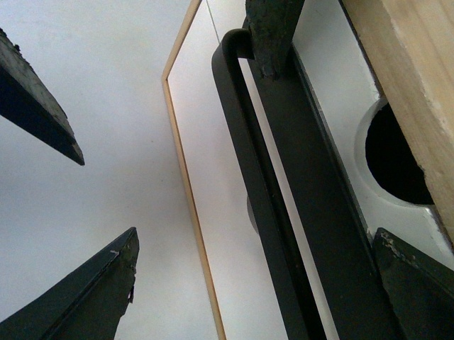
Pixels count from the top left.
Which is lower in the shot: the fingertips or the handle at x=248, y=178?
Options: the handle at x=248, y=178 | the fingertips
the fingertips
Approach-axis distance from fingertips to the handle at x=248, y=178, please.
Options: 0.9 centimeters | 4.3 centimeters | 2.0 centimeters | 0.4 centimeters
2.0 centimeters
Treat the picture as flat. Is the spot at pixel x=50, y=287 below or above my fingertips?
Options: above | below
below
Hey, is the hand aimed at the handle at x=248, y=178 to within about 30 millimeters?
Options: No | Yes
Yes
